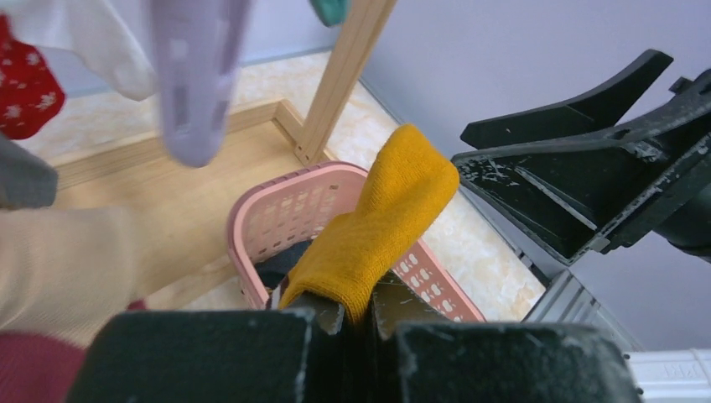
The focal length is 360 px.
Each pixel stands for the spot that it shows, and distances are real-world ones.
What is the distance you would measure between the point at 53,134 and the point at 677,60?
88.2cm

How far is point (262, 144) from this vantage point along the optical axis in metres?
0.633

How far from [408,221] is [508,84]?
0.647 m

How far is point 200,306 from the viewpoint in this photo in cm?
45.9

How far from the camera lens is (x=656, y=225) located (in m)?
0.173

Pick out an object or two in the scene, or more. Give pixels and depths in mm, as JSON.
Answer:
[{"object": "mustard sock", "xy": [377, 218], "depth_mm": 118}]

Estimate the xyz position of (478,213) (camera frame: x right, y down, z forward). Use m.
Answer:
(0.238, 0.024, 0.737)

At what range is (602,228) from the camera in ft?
0.560

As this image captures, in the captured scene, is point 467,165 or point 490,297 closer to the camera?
point 467,165

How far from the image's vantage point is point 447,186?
0.440 ft

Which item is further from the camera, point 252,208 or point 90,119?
point 90,119

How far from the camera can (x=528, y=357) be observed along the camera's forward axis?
31 mm

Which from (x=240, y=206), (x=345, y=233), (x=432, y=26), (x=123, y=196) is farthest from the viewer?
(x=432, y=26)

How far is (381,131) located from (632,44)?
17.32 inches

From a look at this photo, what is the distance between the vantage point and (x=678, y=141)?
0.150 meters

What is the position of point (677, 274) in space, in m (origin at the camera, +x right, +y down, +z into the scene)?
(0.523, 0.121, 0.591)

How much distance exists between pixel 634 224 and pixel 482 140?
4.29 inches

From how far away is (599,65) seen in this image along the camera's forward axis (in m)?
0.554
